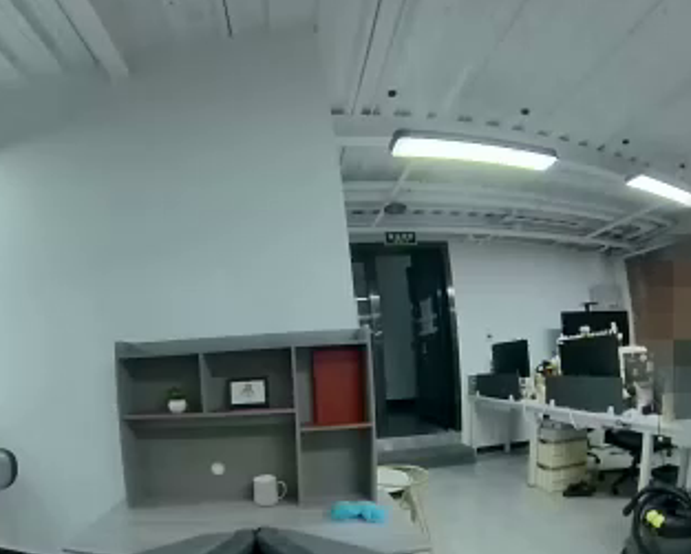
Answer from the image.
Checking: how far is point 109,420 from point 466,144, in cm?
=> 242 centimetres
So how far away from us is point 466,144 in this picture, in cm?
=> 212 centimetres
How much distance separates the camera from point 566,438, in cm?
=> 259 centimetres
